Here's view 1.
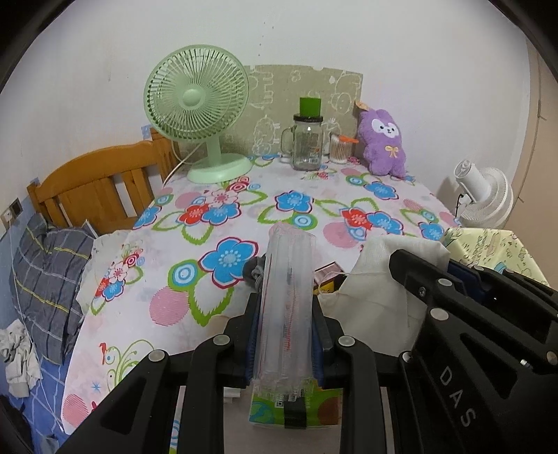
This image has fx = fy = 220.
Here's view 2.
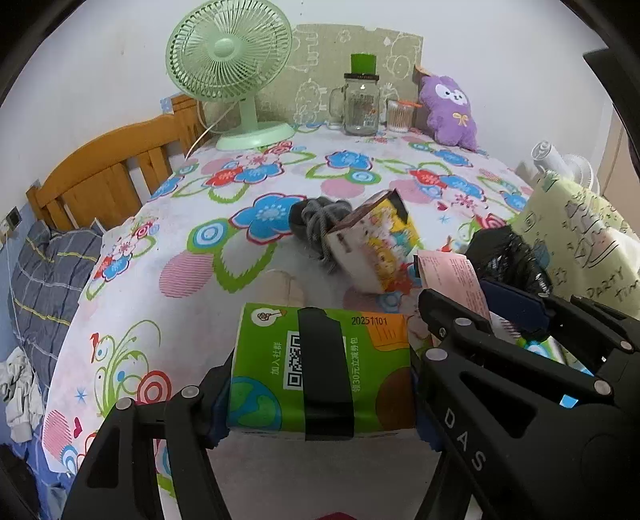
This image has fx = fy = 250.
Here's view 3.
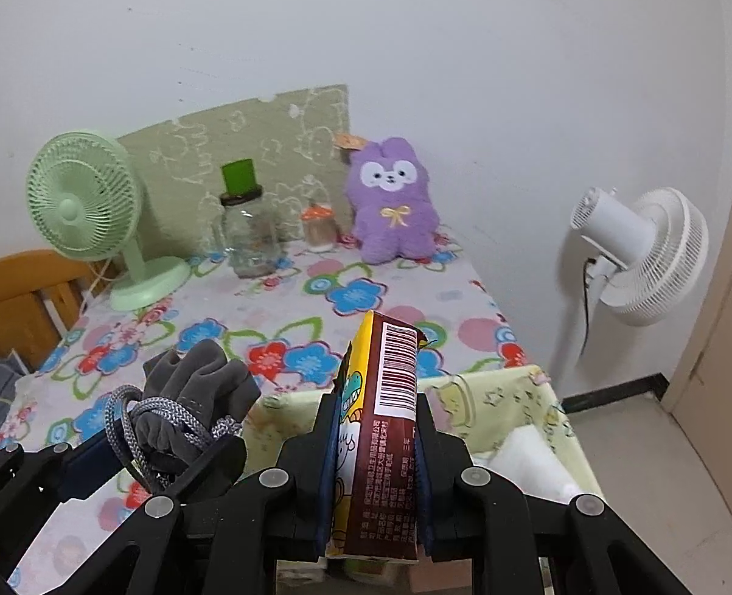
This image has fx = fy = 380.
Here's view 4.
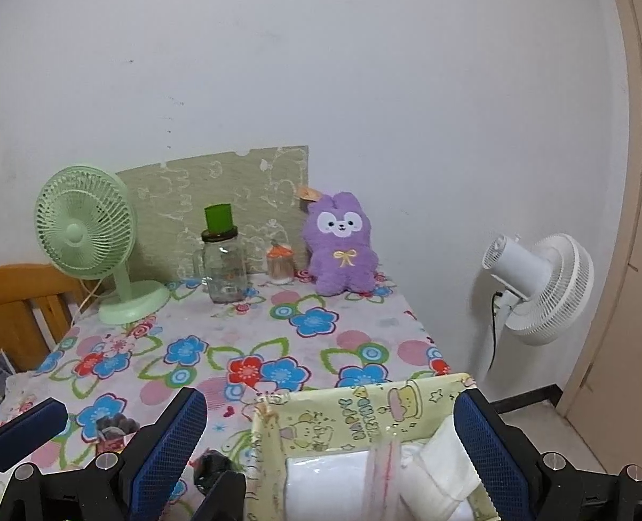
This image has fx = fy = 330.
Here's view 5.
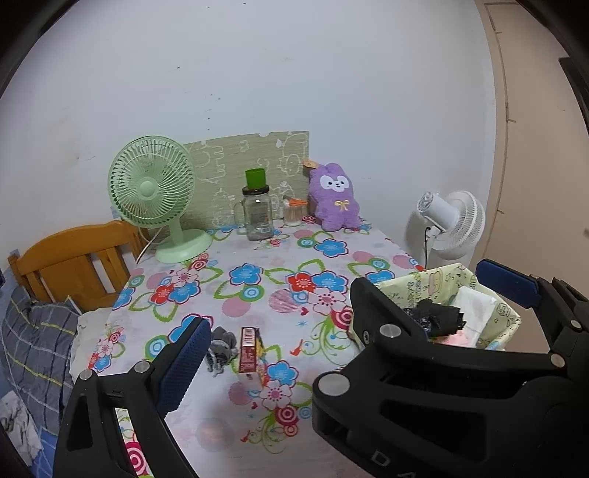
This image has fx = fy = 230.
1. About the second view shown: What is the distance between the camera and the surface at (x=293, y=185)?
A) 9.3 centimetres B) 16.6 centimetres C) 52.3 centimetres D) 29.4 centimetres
D
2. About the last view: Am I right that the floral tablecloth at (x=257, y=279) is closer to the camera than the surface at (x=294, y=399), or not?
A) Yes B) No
B
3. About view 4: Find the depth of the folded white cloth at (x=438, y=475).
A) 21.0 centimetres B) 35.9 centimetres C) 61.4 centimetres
A
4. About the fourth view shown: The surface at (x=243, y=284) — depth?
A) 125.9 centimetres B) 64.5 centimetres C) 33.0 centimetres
B
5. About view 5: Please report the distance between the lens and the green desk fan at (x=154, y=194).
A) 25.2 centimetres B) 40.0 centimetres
B
